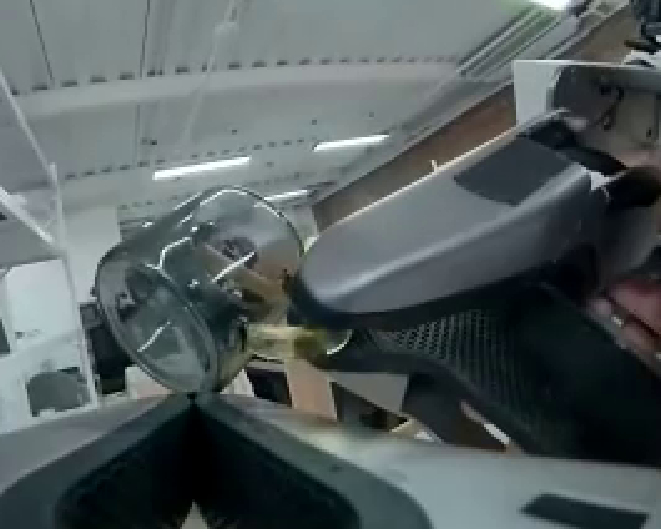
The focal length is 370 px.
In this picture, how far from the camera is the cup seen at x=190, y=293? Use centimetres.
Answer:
roughly 9.0 centimetres
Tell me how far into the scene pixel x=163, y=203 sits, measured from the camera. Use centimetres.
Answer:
roughly 448.2 centimetres
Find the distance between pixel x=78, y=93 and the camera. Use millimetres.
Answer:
roughly 2212 millimetres
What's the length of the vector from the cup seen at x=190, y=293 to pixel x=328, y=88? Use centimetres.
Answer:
roughly 419.2 centimetres
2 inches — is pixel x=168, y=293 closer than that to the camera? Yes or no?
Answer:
no
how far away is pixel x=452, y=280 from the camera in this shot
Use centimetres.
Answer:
roughly 9.0 centimetres
